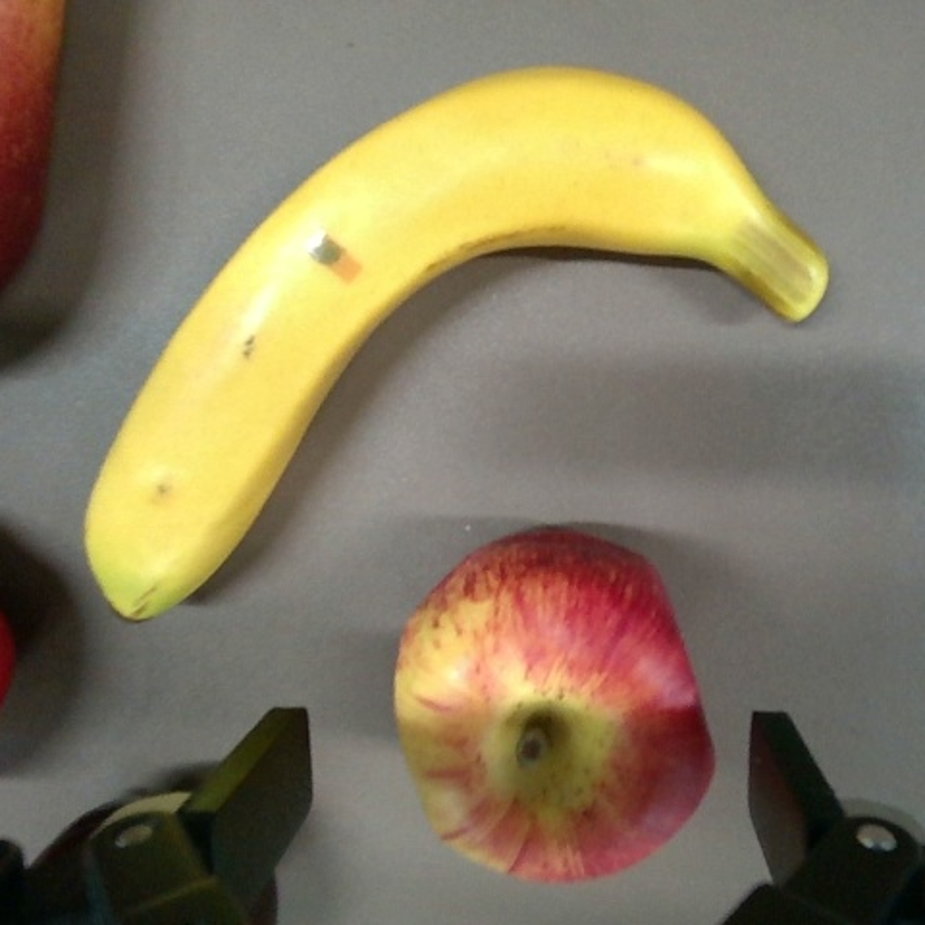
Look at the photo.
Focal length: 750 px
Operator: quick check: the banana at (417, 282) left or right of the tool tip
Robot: Left, no doubt.
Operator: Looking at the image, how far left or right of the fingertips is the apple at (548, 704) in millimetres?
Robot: My estimate is 5 mm to the right.
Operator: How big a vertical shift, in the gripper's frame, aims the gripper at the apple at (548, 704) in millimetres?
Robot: I'd say 19 mm up.
